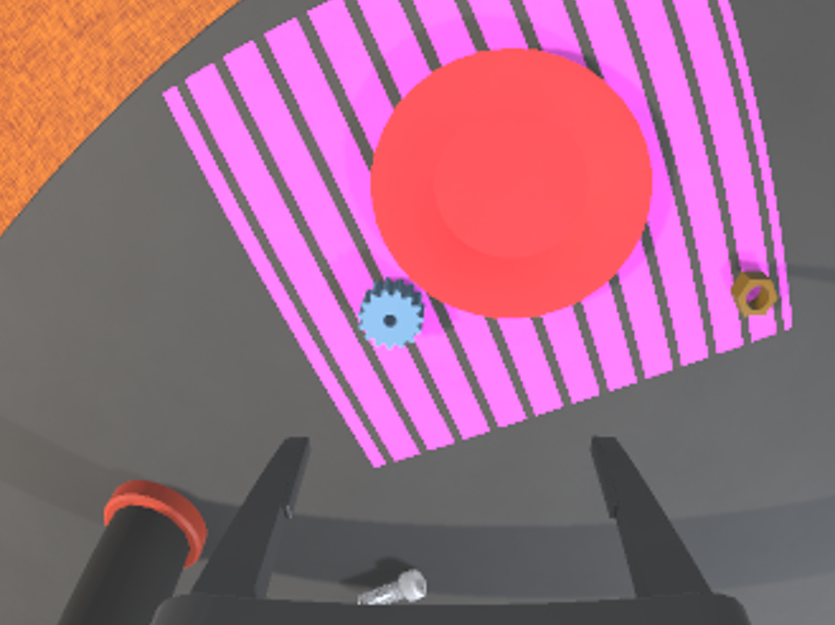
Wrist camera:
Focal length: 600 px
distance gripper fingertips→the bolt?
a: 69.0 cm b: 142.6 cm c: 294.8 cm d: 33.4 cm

d

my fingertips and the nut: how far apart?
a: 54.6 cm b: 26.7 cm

b

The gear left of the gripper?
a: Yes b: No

a

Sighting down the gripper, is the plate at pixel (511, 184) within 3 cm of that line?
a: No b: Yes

a

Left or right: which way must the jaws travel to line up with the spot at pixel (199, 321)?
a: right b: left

b

